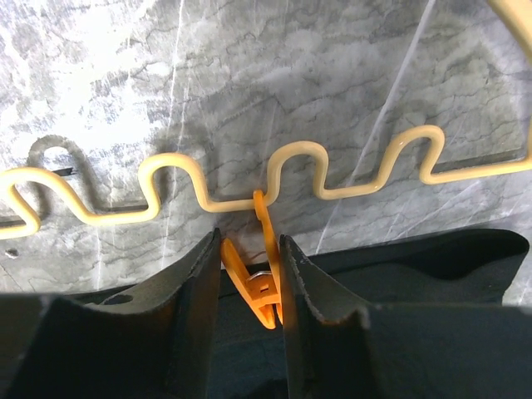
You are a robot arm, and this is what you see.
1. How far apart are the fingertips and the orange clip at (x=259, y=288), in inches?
Distance is 1.0 inches.
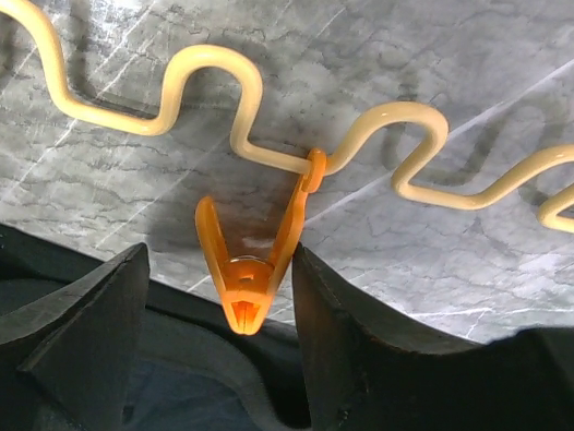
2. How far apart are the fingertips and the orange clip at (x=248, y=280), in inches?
Distance is 0.5 inches.
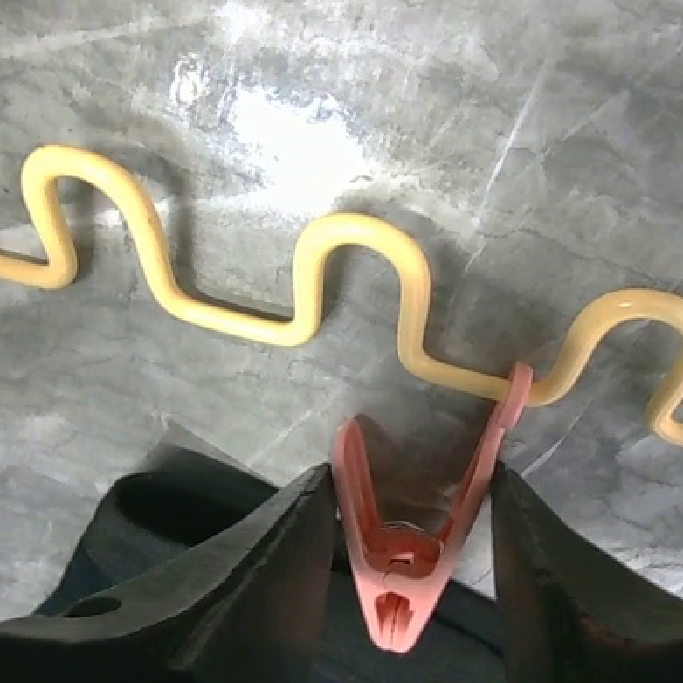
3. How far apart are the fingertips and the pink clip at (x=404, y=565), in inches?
Distance is 0.7 inches.
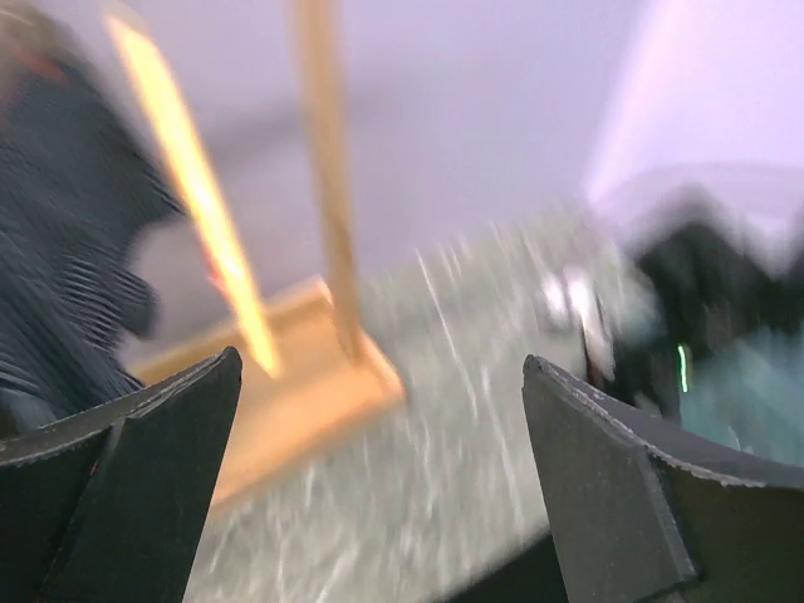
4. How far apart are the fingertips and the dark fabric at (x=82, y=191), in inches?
Distance is 15.7 inches.
